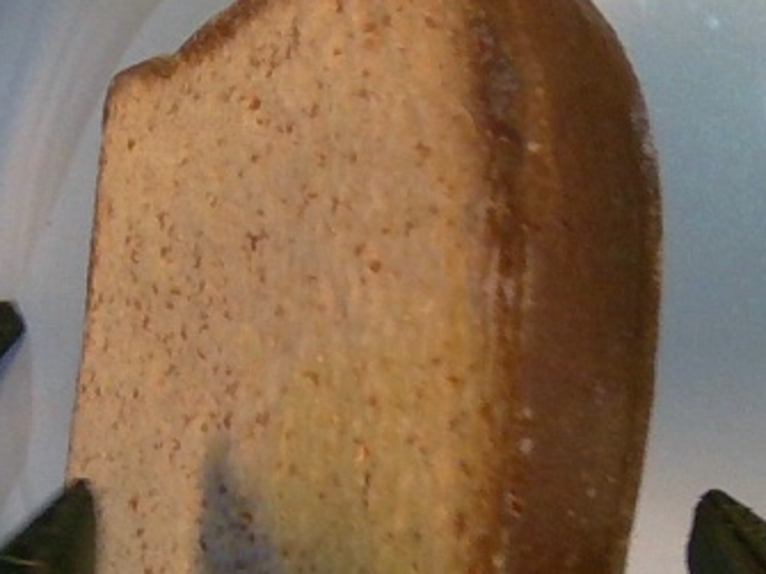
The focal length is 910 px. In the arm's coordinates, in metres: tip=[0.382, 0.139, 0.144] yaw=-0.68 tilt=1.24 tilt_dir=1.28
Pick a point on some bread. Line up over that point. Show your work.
Bread: at (362, 351)
Going straight down, the gripper lands at: (387, 518)
Error right in the picture: about 0.010 m (measured parallel to the ground, though from here the point appears left of the landing spot)
Error up in the picture: about 0.012 m
Picture right, in the arm's axes = (cos(yaw), sin(yaw)) = (cos(-0.68), sin(-0.68)) = (0.778, -0.629)
Picture up, in the arm's axes = (-sin(yaw), cos(yaw)) = (0.629, 0.778)
Move = error right * picture right + error up * picture up = 0.010 * (0.778, -0.629) + 0.012 * (0.629, 0.778) = (0.015, 0.003) m
Target = tip + move = (0.382, 0.139) + (0.015, 0.003) = (0.397, 0.142) m
Distance to move = sqrt(0.015^2 + 0.003^2) = 0.015 m
Lined up to begin with (within 0.02 m)? 0.015 < 0.02, so yes
